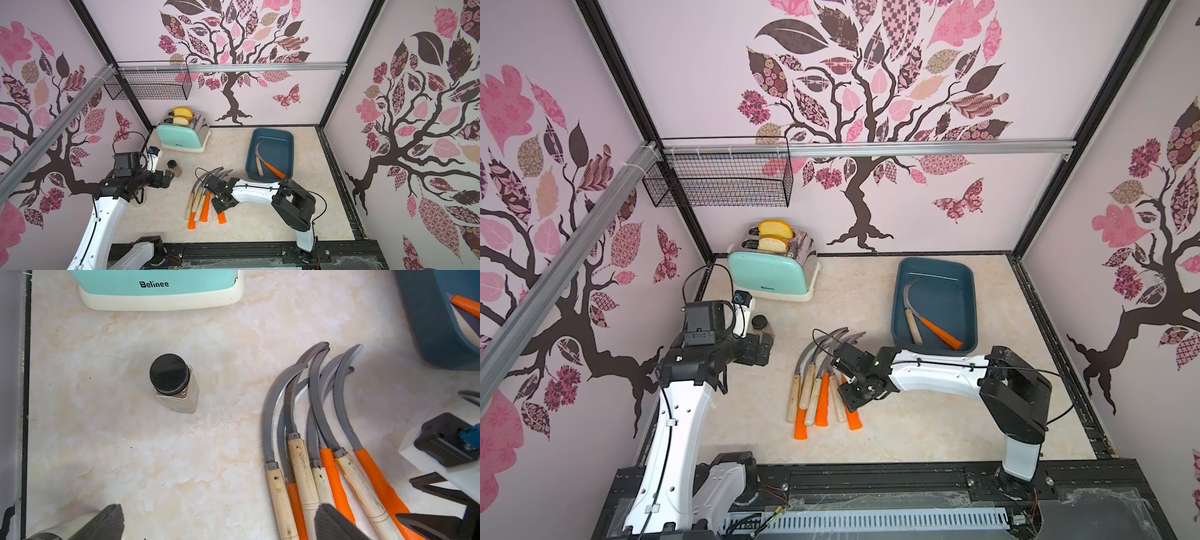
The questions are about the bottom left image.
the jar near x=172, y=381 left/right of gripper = left
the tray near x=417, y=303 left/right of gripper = right
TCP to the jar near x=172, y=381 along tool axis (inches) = 5.7
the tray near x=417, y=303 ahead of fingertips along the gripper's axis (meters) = 0.296
